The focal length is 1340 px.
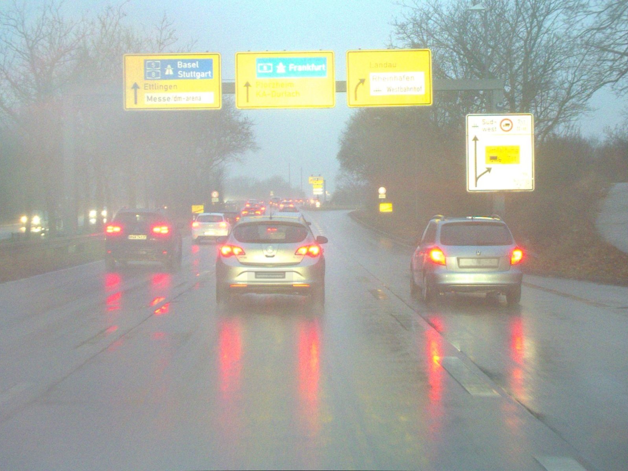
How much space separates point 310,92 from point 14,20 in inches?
415

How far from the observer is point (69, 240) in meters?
47.0

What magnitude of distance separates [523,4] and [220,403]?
17.5 metres

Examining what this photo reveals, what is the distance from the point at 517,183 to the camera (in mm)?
47546

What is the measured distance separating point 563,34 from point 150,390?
62.4ft

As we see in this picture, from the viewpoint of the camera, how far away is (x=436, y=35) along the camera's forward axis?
4715 cm

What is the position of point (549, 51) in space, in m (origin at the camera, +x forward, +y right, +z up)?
(47.03, 8.22, 6.37)

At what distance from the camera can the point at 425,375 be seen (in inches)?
1872

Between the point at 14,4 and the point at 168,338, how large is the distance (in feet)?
41.6

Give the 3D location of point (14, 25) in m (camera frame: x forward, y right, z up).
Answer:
(46.32, -10.35, 7.21)

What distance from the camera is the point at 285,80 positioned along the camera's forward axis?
1861 inches

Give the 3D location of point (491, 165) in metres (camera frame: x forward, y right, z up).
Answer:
(47.52, 6.27, 2.47)

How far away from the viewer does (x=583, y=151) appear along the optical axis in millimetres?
47157

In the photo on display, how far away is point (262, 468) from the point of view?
47.1 m

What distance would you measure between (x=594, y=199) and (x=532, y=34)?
6.13 metres

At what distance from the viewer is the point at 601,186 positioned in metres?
47.1

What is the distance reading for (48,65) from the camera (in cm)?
4657

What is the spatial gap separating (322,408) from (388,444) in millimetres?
2666
